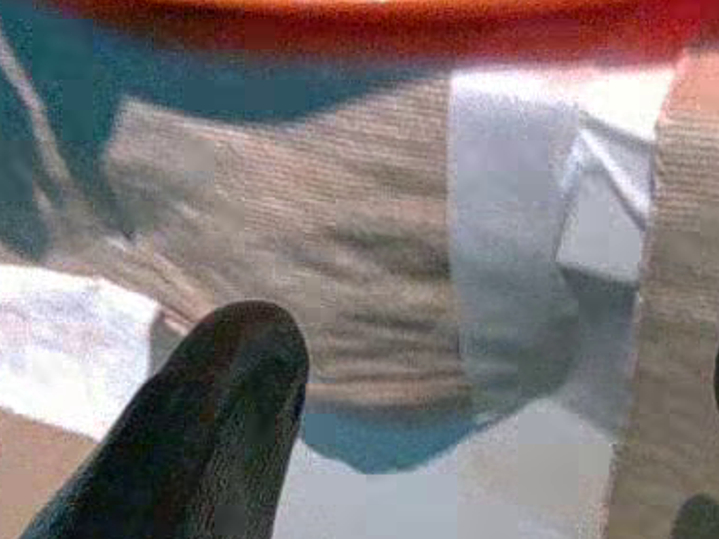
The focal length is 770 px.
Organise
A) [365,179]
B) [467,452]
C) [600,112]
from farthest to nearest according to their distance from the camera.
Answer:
[467,452], [365,179], [600,112]

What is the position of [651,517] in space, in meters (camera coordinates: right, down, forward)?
(0.070, 0.059, 0.176)

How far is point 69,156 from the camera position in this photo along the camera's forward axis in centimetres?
20.3

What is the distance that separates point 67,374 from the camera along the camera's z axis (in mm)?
245

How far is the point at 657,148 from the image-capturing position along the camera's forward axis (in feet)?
0.39

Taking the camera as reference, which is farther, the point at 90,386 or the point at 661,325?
the point at 90,386

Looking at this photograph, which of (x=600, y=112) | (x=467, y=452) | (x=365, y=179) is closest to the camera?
(x=600, y=112)

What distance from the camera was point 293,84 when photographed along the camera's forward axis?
151 millimetres

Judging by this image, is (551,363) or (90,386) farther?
(90,386)

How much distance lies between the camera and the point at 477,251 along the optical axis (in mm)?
151

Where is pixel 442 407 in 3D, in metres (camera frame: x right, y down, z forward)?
(0.023, 0.038, 0.208)

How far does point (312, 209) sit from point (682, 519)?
11.0cm

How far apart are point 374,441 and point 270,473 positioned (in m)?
0.15

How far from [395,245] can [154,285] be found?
0.09m

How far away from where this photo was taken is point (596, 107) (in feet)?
0.40

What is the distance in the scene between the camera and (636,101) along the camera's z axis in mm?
122

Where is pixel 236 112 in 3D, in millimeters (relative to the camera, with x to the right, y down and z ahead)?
(-25, -32, 161)

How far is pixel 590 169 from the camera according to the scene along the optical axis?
4.99 inches

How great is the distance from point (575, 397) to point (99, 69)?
131 mm

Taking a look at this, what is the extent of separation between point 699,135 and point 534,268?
0.04 m

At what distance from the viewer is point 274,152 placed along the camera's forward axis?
158 mm

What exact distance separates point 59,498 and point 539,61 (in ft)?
0.34

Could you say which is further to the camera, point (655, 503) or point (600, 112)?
point (655, 503)
